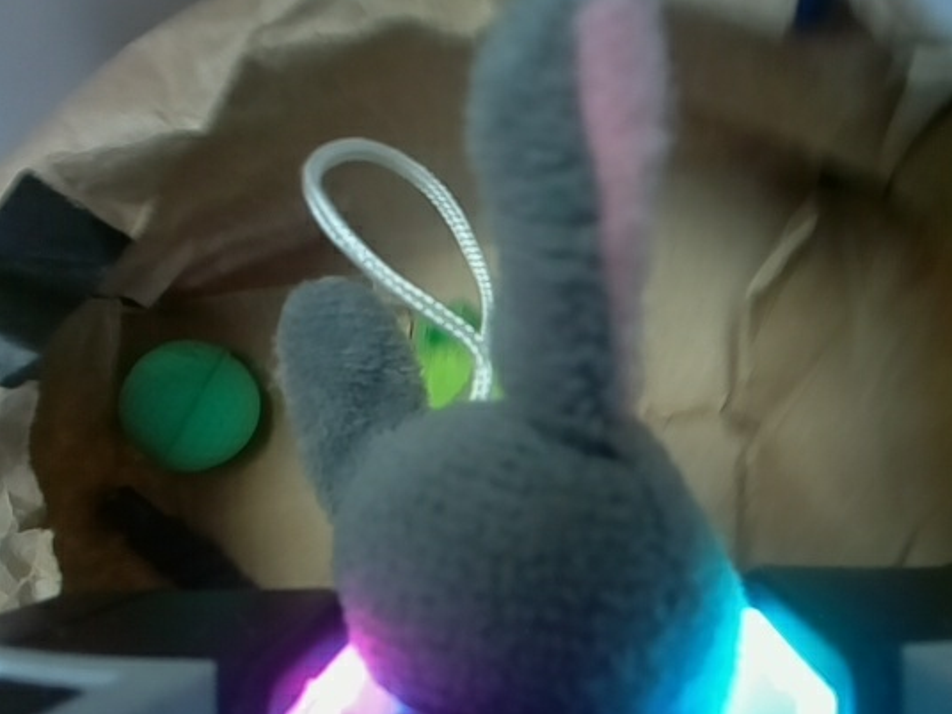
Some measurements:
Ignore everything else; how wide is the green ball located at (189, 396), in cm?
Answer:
3.9 cm.
